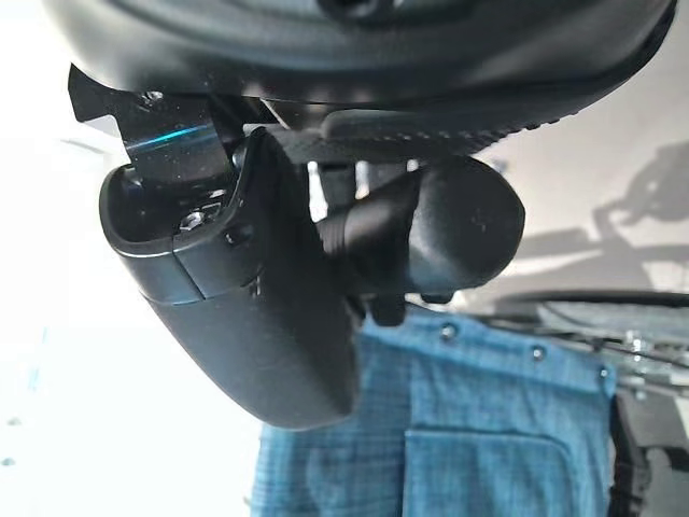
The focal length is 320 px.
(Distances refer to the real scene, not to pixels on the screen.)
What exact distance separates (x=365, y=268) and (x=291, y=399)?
4.3cm

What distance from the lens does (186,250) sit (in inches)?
2.34

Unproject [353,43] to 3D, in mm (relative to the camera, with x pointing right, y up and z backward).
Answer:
(1, 33, -48)

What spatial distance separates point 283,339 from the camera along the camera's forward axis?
0.251 feet

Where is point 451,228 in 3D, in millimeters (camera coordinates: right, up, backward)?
(29, 11, -87)

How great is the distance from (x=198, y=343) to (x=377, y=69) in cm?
6.6

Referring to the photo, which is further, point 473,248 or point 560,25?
point 473,248

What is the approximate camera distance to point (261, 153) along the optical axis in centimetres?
6.4

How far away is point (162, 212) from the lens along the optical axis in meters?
0.064

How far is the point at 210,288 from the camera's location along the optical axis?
64mm

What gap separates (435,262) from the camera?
8.7cm

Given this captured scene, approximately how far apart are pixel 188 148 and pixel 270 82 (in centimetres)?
2.0

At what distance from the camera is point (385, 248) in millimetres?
97

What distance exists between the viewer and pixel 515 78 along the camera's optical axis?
5.6cm

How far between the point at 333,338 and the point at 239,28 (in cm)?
7.0

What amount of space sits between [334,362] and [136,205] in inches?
2.41

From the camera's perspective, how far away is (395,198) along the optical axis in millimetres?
96

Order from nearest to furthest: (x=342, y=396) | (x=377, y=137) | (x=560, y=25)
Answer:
(x=560, y=25), (x=377, y=137), (x=342, y=396)

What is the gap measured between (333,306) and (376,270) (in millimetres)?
19

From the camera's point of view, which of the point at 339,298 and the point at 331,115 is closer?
the point at 331,115

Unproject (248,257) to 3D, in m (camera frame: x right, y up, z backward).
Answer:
(-0.019, 0.002, -0.063)

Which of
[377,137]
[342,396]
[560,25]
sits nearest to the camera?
[560,25]
